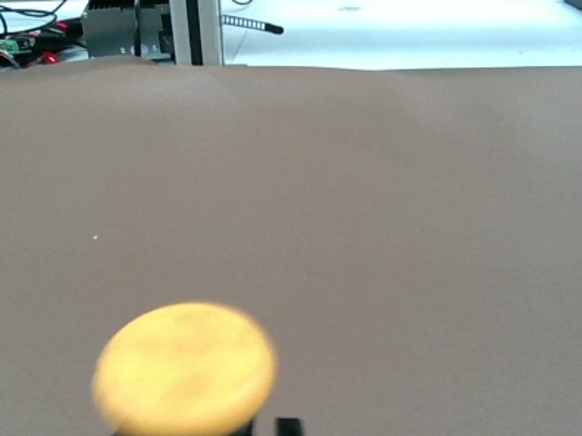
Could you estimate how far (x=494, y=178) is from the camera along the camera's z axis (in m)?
0.35

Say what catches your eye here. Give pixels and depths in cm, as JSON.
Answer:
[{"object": "button", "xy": [187, 375], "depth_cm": 11.2}]

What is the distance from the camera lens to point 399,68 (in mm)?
577

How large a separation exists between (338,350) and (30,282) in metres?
0.15

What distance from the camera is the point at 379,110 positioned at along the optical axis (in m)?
0.45

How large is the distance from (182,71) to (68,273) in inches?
12.60

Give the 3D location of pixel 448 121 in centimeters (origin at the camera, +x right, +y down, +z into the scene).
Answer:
(11.4, -7.0, 43.0)

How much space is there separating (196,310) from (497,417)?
0.412ft

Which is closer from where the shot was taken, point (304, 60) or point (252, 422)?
point (252, 422)

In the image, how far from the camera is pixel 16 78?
54.4cm

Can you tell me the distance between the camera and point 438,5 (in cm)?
82.2

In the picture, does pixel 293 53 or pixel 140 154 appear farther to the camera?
pixel 293 53

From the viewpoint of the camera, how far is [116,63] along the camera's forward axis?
0.57m

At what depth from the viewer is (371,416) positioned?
0.651 feet

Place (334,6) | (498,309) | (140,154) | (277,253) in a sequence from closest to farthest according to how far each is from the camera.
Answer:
(498,309) < (277,253) < (140,154) < (334,6)

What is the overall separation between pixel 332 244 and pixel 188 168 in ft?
0.41

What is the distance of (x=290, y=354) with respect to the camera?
0.735 ft

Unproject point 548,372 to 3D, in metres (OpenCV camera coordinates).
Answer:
(0.096, 0.058, 0.217)
